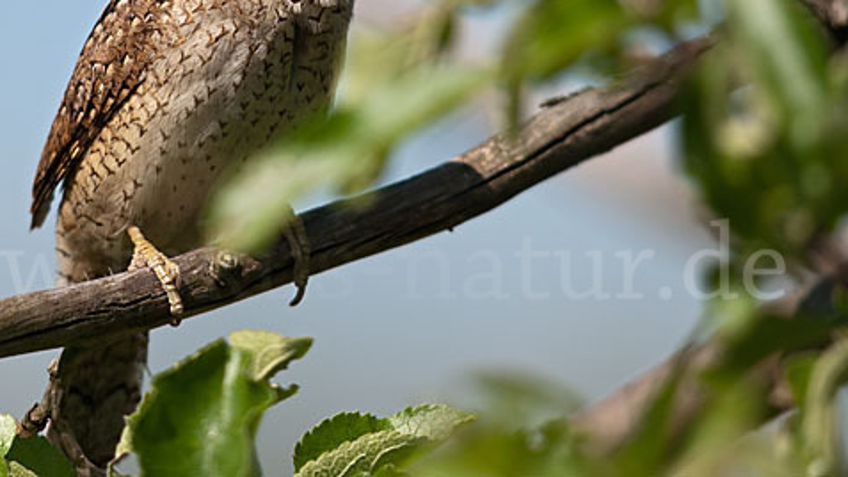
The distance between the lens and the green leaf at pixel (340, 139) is 31.2cm.
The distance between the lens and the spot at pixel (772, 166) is 30.3cm.
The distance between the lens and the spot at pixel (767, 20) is 30.3cm.
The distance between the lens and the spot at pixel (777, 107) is 29.9cm.
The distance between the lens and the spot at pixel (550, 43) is 31.4cm.
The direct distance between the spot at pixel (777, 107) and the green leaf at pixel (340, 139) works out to 7.4cm.
